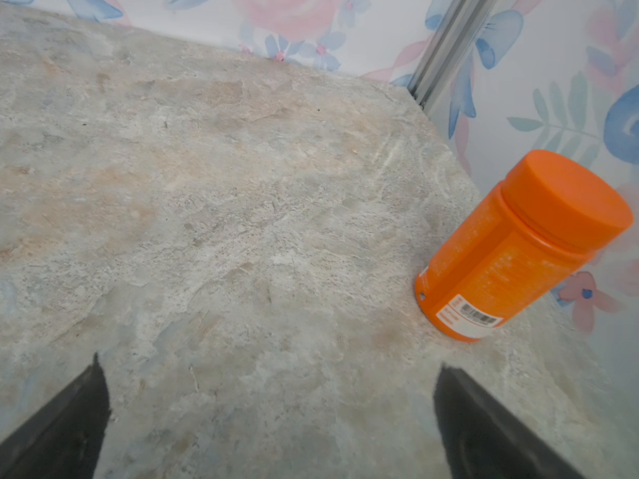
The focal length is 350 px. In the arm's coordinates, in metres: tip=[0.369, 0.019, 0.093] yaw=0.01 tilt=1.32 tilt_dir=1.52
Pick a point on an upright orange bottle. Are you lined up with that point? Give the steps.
Upright orange bottle: at (517, 248)
Where the gripper would land if lowered straight down: (221, 468)
Gap right in the picture ≈ 0.129 m
Gap up in the picture ≈ 0.073 m
Picture right, in the arm's axes = (cos(yaw), sin(yaw)) = (cos(0.01), sin(0.01)) = (1.000, 0.010)
Picture up, in the arm's axes = (-sin(yaw), cos(yaw)) = (-0.010, 1.000)
Move = gap right × picture right + gap up × picture up = 0.129 × (1.000, 0.010) + 0.073 × (-0.010, 1.000) = (0.128, 0.074) m
New position = tip + move = (0.369, 0.019) + (0.128, 0.074) = (0.497, 0.093) m
Length of the move = √(0.128² + 0.074²) = 0.148 m
Lined up (within 0.02 m)? 0.148 ≥ 0.02, so no
